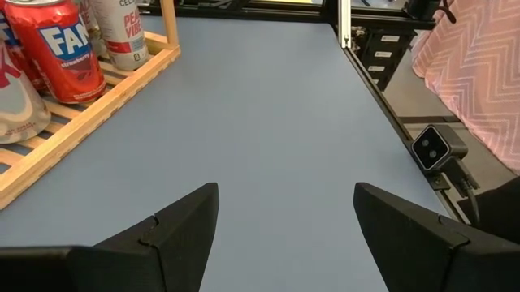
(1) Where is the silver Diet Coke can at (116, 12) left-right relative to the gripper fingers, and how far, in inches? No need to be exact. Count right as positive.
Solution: -8
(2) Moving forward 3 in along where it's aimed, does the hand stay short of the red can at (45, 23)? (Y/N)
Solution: Y
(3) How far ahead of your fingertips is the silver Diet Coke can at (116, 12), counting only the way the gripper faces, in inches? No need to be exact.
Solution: 11
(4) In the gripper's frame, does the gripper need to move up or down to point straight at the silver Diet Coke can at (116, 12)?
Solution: up
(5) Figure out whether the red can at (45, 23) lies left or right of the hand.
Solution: left
